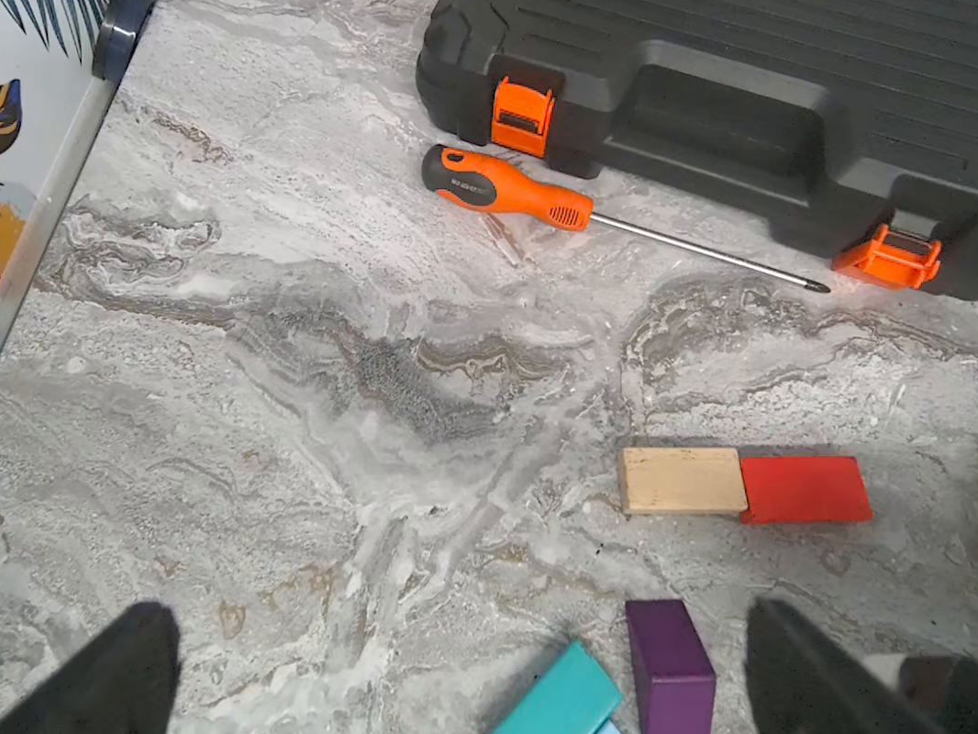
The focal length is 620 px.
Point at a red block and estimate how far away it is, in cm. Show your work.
Pixel: (796, 489)
Edge pixels: (746, 491), (864, 488)
Size in pixels = sqrt((864 - 746)^2 + (491 - 488)^2) = 118 px
Real size: about 6.0 cm
Depth = focal length * real size / size in pixels = 620 * 6.0 / 118 = 31.5 cm
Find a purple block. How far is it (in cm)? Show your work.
Pixel: (673, 672)
Edge pixels: (635, 682), (714, 672)
Size in pixels = sqrt((714 - 635)^2 + (682 - 672)^2) = 80 px
Real size: about 3.4 cm
Depth = focal length * real size / size in pixels = 620 * 3.4 / 80 = 26.4 cm
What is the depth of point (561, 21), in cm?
37.1
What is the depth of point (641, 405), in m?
0.347
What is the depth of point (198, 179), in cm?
41.9
